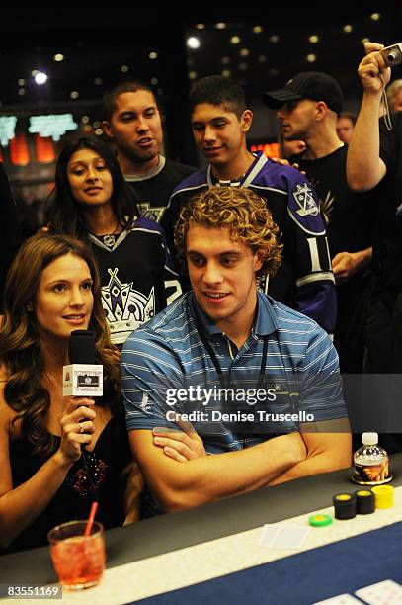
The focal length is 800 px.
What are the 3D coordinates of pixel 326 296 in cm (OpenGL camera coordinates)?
(46, 2, -296)

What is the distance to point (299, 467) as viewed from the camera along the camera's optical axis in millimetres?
2133

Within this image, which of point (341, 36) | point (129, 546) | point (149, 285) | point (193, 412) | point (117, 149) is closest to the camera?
point (129, 546)

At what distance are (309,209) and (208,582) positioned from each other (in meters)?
1.80

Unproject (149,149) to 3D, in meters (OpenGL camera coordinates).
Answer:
(-0.21, 0.63, -3.31)

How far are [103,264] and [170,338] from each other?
720 mm

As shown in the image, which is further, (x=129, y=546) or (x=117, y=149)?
(x=117, y=149)

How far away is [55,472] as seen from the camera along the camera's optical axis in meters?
1.95

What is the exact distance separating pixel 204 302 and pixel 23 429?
0.61 m

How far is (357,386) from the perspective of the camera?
3.11 meters

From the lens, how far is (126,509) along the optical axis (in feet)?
7.31

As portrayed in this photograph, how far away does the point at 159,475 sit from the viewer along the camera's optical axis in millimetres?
2029

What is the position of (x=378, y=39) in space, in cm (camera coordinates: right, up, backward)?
(106, 157, -479)

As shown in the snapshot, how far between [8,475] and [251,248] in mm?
913

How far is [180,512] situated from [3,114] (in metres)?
3.44

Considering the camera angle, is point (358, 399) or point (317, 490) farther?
point (358, 399)

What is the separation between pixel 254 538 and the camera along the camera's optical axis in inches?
62.1

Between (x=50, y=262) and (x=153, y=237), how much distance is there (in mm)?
689

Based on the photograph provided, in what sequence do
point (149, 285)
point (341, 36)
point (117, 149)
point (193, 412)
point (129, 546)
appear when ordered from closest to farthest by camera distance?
point (129, 546) < point (193, 412) < point (149, 285) < point (117, 149) < point (341, 36)

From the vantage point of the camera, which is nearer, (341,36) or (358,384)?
(358,384)

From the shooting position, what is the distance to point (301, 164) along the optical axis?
3430 millimetres

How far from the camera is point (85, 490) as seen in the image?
7.04 ft

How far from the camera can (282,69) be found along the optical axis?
5.10 meters
